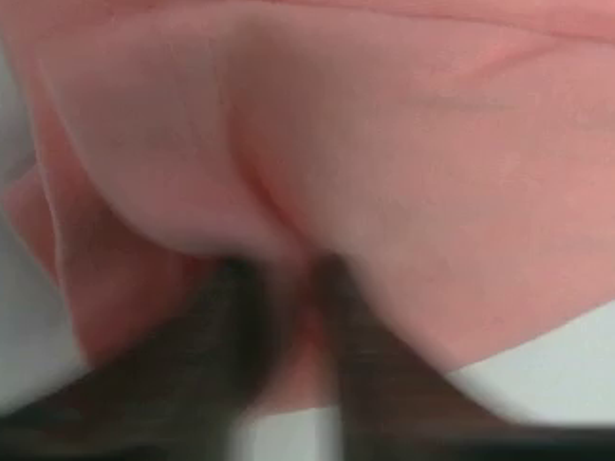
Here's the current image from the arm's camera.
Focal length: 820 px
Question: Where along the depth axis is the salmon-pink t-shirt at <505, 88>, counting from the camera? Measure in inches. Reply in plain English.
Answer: The camera's distance to the salmon-pink t-shirt at <505, 88> comes out to 5.8 inches.

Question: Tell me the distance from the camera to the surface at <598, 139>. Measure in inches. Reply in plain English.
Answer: The range from the camera to the surface at <598, 139> is 6.4 inches.

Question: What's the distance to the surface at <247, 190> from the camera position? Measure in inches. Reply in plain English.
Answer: The z-distance from the camera to the surface at <247, 190> is 5.5 inches.

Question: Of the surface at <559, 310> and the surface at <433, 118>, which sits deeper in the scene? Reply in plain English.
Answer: As for the surface at <559, 310> and the surface at <433, 118>, the farther away is the surface at <559, 310>.

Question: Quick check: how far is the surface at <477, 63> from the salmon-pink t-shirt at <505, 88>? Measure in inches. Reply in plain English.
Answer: The Euclidean distance from the surface at <477, 63> to the salmon-pink t-shirt at <505, 88> measures 0.3 inches.

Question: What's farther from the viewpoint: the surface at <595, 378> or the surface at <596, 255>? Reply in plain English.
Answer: Between the surface at <595, 378> and the surface at <596, 255>, the object deeper in the scene is the surface at <595, 378>.

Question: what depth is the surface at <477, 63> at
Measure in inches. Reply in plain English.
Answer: The surface at <477, 63> has a depth from the camera of 5.7 inches.

